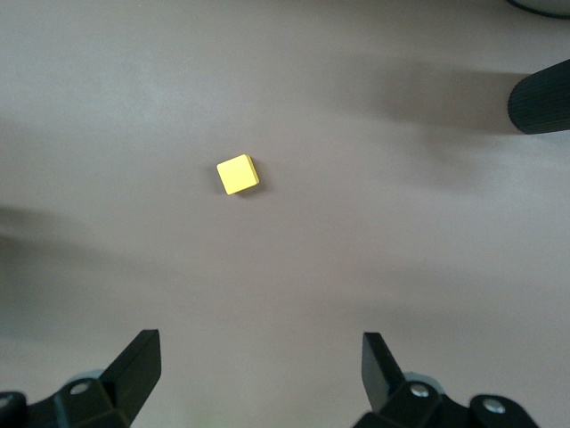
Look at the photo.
the point at (181, 294) distance from viewpoint (centimeters): 61.2
3D dist the point at (17, 83) to the point at (108, 42) (centimeters): 16.9
camera depth of the point at (518, 226) (centimeters): 58.1
the point at (277, 316) distance from lens (centimeters): 61.4
